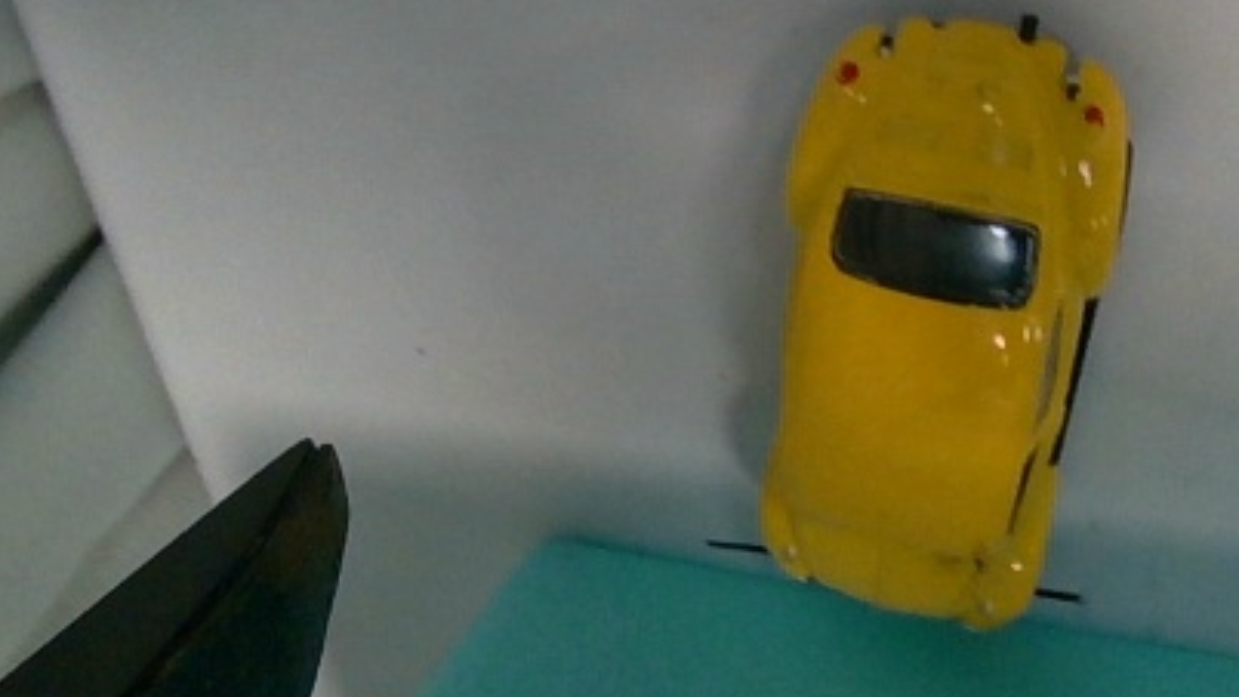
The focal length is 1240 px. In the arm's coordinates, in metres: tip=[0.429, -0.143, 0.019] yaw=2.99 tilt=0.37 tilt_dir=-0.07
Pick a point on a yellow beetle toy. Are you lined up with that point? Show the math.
Yellow beetle toy: at (953, 316)
Spot straight below the gripper: (965, 109)
Error right in the picture ≈ 0.004 m
Error up in the picture ≈ -0.021 m
Picture right, in the arm's axes = (cos(yaw), sin(yaw)) = (cos(2.99), sin(2.99)) = (-0.989, 0.151)
Picture up, in the arm's axes = (-sin(yaw), cos(yaw)) = (-0.151, -0.989)
Move = error right × picture right + error up × picture up = 0.004 × (-0.989, 0.151) + (-0.021) × (-0.151, -0.989) = (-0.001, 0.021) m
Goal = tip + move = (0.429, -0.143) + (-0.001, 0.021) = (0.428, -0.122) m
Distance to move = √((-0.001)² + 0.021²) = 0.021 m
Lined up (within 0.02 m)? 0.021 ≥ 0.02, so no
